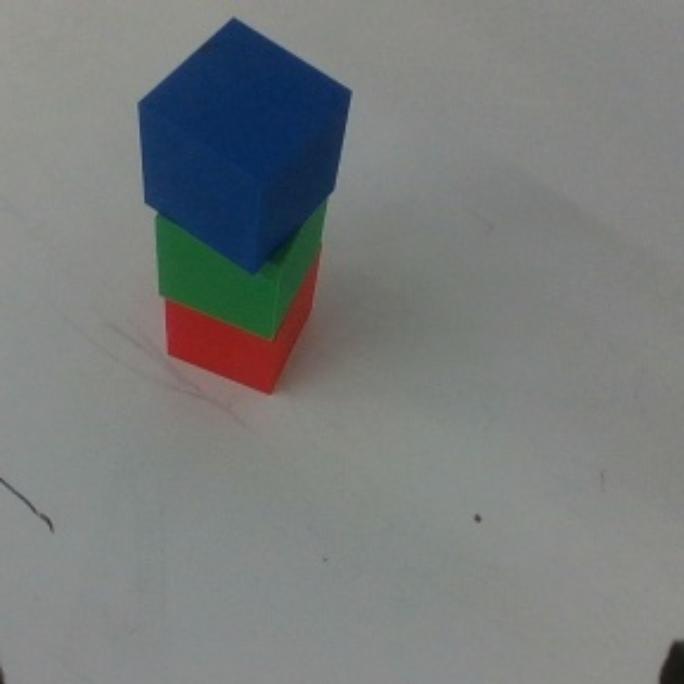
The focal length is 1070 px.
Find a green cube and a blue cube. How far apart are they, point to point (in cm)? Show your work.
Green cube: pixel (247, 299), depth ≈ 41.0 cm
Blue cube: pixel (242, 117), depth ≈ 35.1 cm
Difference across the image ≈ 5.2 cm
Depth difference = 41.0 − 35.1 = 5.9 cm
Total distance = √(difference across the image² + depth difference²) = √(5.2² + 5.9²) = 7.9 cm
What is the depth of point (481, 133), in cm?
55.1
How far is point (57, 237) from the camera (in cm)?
49.6
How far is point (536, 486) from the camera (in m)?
0.46
